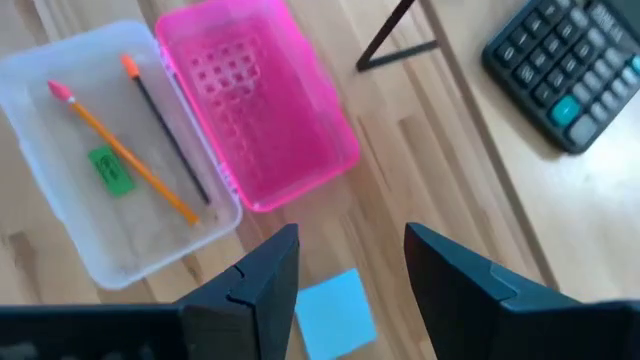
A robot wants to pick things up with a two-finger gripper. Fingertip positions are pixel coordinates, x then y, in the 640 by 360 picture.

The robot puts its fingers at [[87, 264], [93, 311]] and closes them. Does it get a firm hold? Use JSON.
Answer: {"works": false, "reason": "slips"}

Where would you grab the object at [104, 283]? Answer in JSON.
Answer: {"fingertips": [[119, 266], [119, 300]]}

